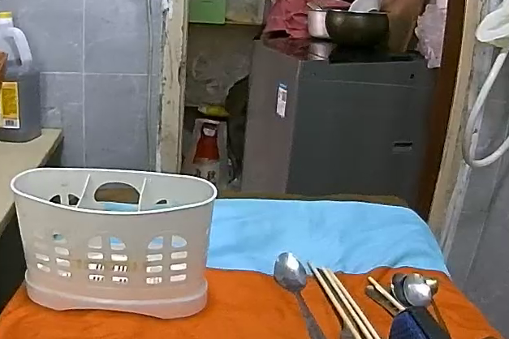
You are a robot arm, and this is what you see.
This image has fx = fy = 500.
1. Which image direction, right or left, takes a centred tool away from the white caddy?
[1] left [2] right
[2]
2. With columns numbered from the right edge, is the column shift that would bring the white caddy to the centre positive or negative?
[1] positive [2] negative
[2]
